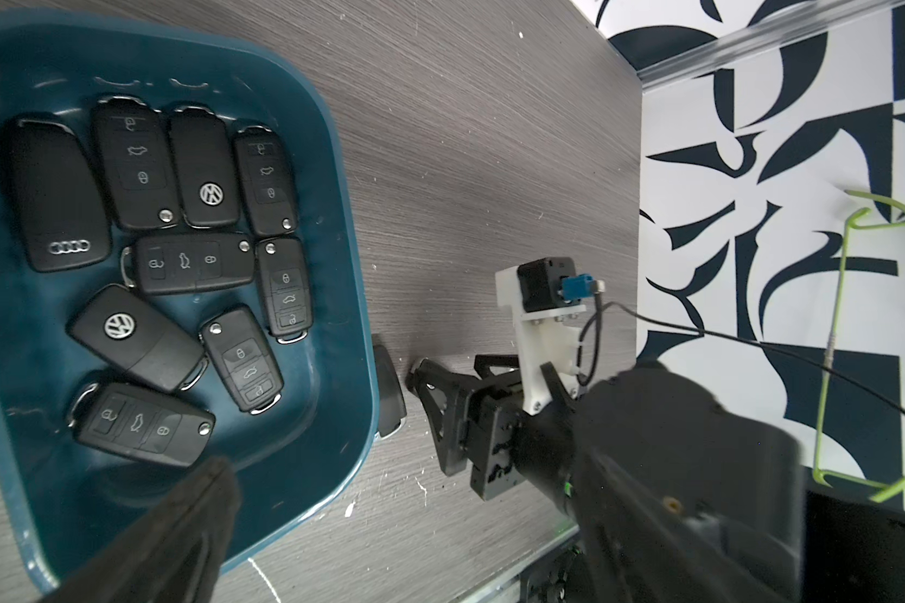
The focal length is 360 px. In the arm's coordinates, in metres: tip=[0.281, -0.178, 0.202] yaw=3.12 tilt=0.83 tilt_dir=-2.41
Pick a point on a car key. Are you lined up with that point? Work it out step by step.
Car key: at (118, 326)
Spot straight below the gripper: (230, 376)
Offset right in the picture ≈ -0.057 m
Offset up in the picture ≈ 0.032 m
Picture right, in the arm's axes = (cos(yaw), sin(yaw)) = (cos(3.12), sin(3.12)) = (-1.000, 0.022)
Picture up, in the arm's axes = (-sin(yaw), cos(yaw)) = (-0.022, -1.000)
Move = offset right · picture right + offset up · picture up = -0.057 · (-1.000, 0.022) + 0.032 · (-0.022, -1.000) = (0.056, -0.033) m
Target = tip + move = (0.281, -0.178) + (0.056, -0.033) = (0.337, -0.211) m
Distance to move = √(0.056² + (-0.033)²) = 0.065 m
Lined up (within 0.02 m)? 0.065 ≥ 0.02, so no
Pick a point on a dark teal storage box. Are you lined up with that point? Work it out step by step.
Dark teal storage box: at (27, 59)
Spot straight below the gripper: (230, 376)
Offset right in the picture ≈ -0.091 m
Offset up in the picture ≈ 0.138 m
Picture right, in the arm's axes = (cos(yaw), sin(yaw)) = (cos(3.12), sin(3.12)) = (-1.000, 0.022)
Picture up, in the arm's axes = (-sin(yaw), cos(yaw)) = (-0.022, -1.000)
Move = offset right · picture right + offset up · picture up = -0.091 · (-1.000, 0.022) + 0.138 · (-0.022, -1.000) = (0.088, -0.140) m
Target = tip + move = (0.281, -0.178) + (0.088, -0.140) = (0.369, -0.318) m
Distance to move = √(0.088² + (-0.140)²) = 0.165 m
Lined up (within 0.02 m)? 0.165 ≥ 0.02, so no
